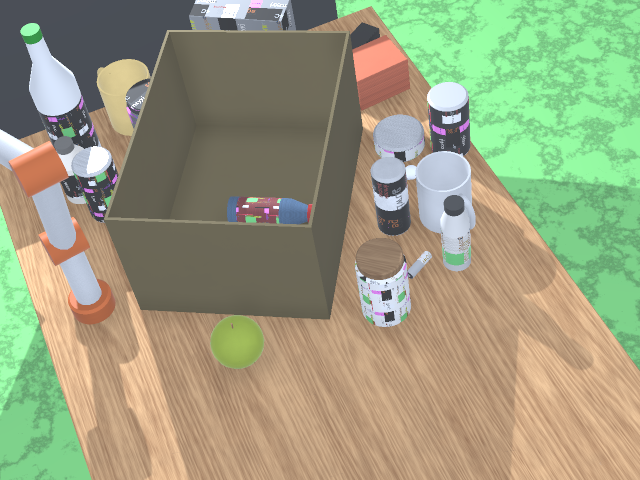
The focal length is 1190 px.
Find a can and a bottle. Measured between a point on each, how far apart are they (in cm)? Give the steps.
Can: at (391, 196), depth: about 181.1 cm
Bottle: at (455, 234), depth: about 176.1 cm
Gap in the image plane: about 10.8 cm
Depth gap = 181.1 - 176.1 = 5.0 cm
Straight-line distance = sqrt(gap in the image plane^2 + depth gap^2) = sqrt(10.8^2 + 5.0^2) = 11.9 cm
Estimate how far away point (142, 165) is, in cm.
182.7
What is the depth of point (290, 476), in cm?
164.5
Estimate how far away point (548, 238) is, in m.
2.727
